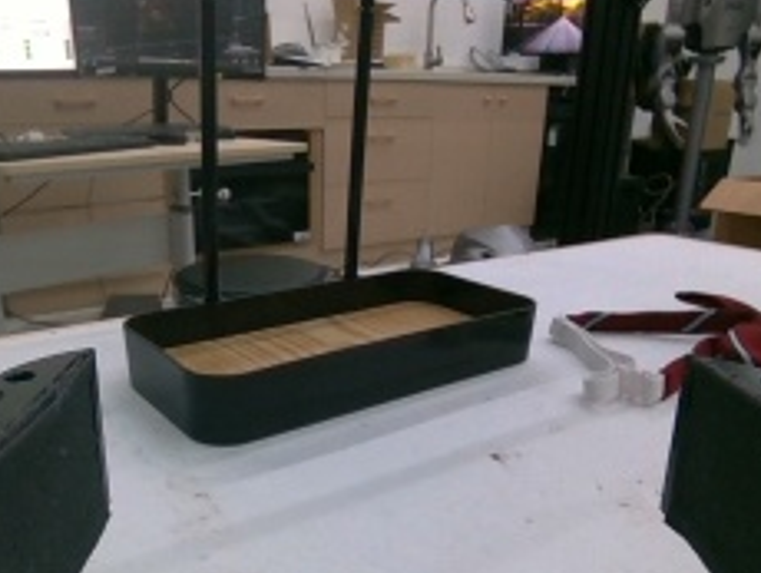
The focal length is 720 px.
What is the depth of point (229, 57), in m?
1.937
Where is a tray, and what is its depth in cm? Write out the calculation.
Position in the image: (405, 349)
Endpoints: (138, 387), (530, 321)
Size in the image = sqrt((530 - 138)^2 + (387 - 321)^2) = 398 px
True size ≈ 19.6 cm
Distance from the camera = focal length * true size / size in the image = 720 * 19.6 / 398 = 35.5 cm
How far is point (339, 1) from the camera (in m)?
3.110
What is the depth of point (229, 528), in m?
0.236
